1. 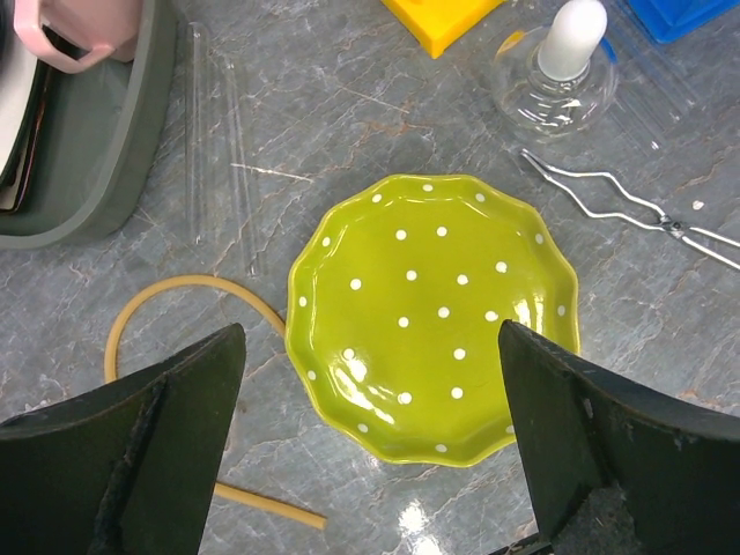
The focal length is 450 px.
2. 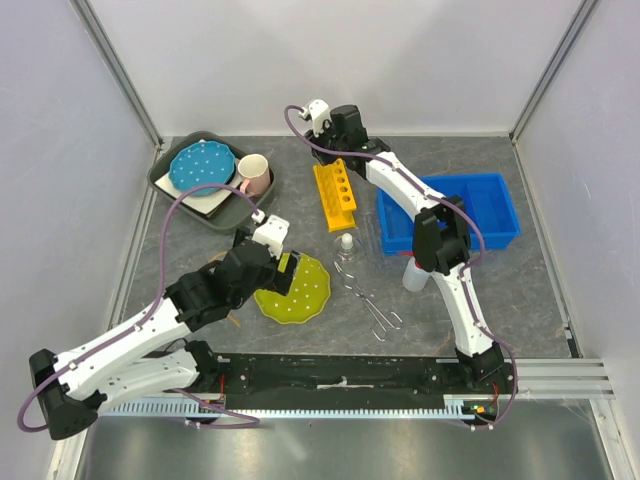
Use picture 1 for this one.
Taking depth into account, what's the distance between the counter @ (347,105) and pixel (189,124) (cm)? 12.8 cm
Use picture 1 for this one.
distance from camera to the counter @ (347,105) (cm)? 34.8 cm
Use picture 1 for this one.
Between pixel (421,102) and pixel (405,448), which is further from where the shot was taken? pixel (421,102)
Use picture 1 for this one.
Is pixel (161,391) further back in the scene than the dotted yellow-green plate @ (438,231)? no
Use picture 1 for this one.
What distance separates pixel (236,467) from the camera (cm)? 32.3 cm
